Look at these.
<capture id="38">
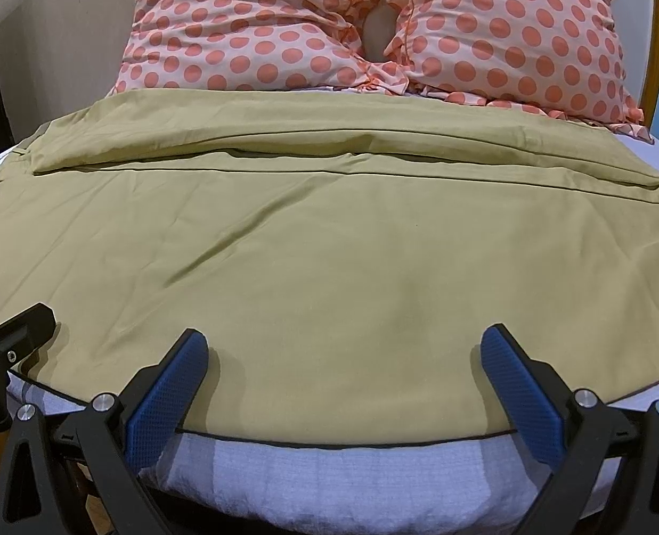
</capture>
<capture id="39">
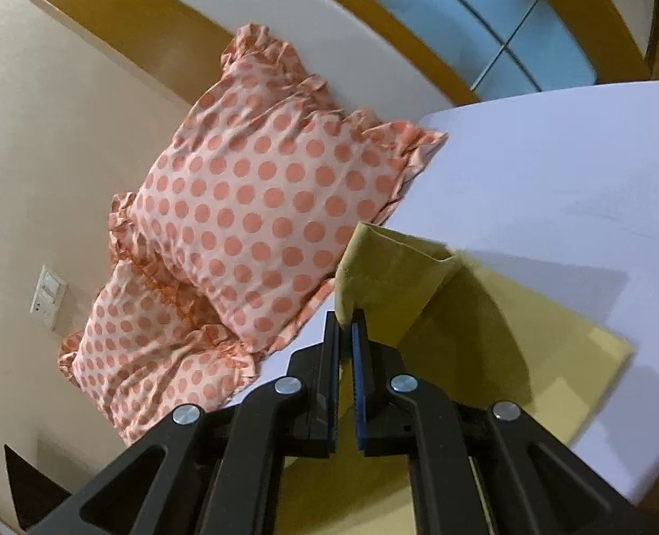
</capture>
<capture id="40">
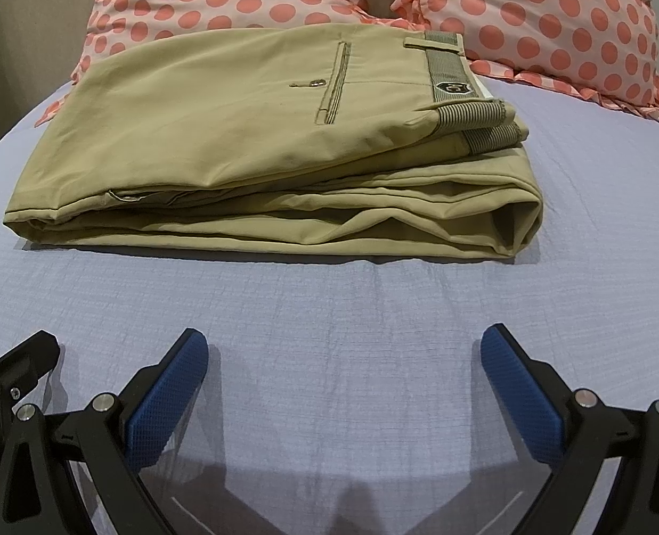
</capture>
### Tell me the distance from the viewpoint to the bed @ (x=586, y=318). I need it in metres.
Roughly 0.112 metres.

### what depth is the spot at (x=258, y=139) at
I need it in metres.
Estimated at 0.153 metres.

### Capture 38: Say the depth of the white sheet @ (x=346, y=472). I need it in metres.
Depth: 0.085 metres.

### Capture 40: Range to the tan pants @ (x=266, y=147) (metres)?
Approximately 0.137 metres.

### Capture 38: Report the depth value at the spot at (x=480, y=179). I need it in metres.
Roughly 0.203 metres.

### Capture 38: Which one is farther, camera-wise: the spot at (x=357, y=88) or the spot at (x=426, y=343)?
The spot at (x=357, y=88), it's more distant.

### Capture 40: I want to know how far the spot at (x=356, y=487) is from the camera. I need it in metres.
Maybe 0.086 metres.

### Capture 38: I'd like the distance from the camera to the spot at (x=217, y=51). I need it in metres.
0.370 metres, roughly.

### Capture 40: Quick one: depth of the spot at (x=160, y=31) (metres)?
It's 0.274 metres away.

